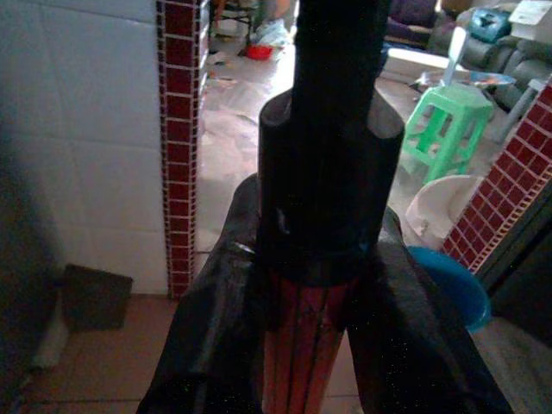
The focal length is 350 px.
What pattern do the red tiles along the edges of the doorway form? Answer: A grid with pale grout lines
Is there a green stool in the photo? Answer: Yes, a green stool is visible in the photo.
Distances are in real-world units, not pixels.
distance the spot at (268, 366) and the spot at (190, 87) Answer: 24.3 inches.
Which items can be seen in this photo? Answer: The photo shows a black gripper, a green stool, a blue basin, a white tub, a red container, and white and red wall tiles.
